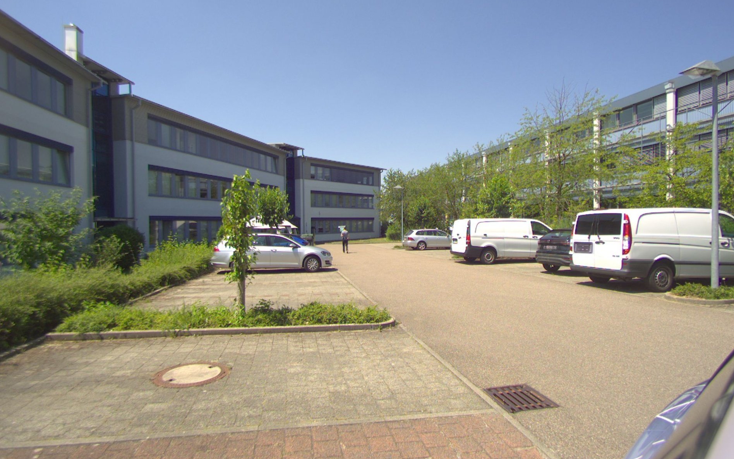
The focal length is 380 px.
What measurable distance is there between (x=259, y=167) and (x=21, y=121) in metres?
22.7

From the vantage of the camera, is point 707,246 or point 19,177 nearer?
point 707,246

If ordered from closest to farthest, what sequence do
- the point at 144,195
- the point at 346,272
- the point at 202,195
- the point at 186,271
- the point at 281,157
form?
the point at 186,271
the point at 346,272
the point at 144,195
the point at 202,195
the point at 281,157

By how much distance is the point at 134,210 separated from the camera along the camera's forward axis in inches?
919

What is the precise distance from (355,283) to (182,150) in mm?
22272

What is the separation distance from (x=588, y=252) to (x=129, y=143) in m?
24.7

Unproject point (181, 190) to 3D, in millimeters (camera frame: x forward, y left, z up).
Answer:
(29020, 14164, 2836)

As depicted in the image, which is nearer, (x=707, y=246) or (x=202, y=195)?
(x=707, y=246)

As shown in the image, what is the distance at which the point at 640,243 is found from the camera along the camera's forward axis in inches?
342

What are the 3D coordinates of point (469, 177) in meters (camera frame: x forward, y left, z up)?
(36.15, -9.54, 4.70)

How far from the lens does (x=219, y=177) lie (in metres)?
31.4

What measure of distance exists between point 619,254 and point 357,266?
952 centimetres

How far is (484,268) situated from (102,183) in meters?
22.4

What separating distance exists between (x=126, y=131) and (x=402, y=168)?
28429mm

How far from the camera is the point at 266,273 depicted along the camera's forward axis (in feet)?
46.0

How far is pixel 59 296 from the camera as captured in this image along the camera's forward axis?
5746mm

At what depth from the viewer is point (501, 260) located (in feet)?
55.5

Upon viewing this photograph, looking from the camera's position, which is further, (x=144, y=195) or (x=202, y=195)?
(x=202, y=195)

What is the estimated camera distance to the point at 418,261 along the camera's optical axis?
56.8 feet

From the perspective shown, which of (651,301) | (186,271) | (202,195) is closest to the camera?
(651,301)

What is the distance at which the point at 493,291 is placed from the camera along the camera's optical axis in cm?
926

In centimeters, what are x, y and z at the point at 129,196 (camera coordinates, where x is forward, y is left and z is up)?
(2308, 1446, 195)

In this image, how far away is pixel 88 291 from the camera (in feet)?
21.3
